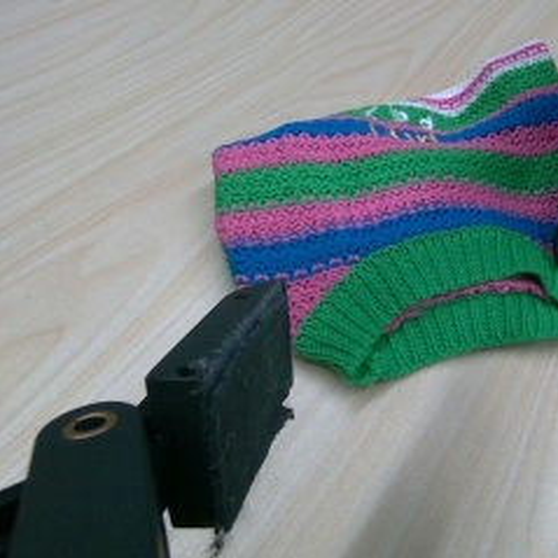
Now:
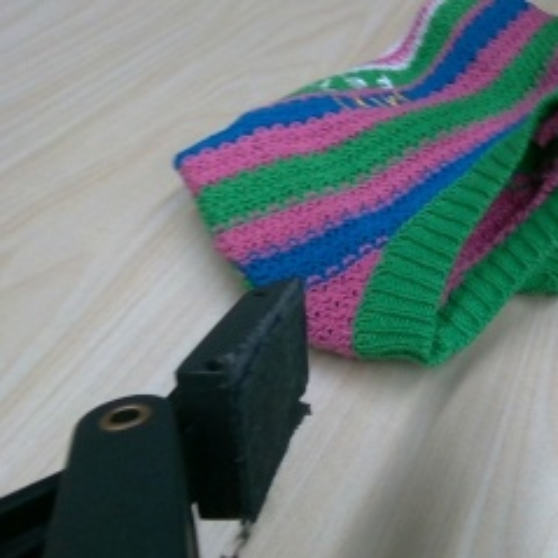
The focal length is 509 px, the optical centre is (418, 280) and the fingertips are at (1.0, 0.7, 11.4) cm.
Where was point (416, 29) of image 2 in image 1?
[476, 84]
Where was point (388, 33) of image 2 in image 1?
[433, 71]
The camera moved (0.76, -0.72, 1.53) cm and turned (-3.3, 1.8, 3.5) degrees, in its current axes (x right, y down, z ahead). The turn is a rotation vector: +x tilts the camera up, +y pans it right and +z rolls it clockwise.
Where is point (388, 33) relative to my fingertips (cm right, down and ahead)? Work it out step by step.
Same point in image 1: (433, 71)
Lens distortion: small
Without the rotation = (433, 71) rotated by (3.3, -1.8, -3.5) degrees = (403, 36)
Shift in x = 403 − 388 = 15 px
Pixels from centre = 403 − 418 = -15 px
Depth = (focal length × move right − pixels from centre × move ahead) ÷ shift = (509 × 0.76 − (-15) × 1.53) ÷ 15 = (386.84 − (-22.95)) ÷ 15 = 409.79 ÷ 15 = 27.3 cm
Right of the camera = (x − centre x) × depth ÷ focal length = (388 − 418) × 27.3 ÷ 509 = -1.6 cm
Down from the camera = (y − centre y) × depth ÷ focal length = (33 − 280) × 27.3 ÷ 509 = -13.2 cm
From the fingertips = (right, down, depth) − fingertips = (-1.6, -13.2, 27.3) − (1.0, 0.7, 11.4) = (-2.6, -13.9, 15.9) cm
Would closing now pinch that exact spot? no
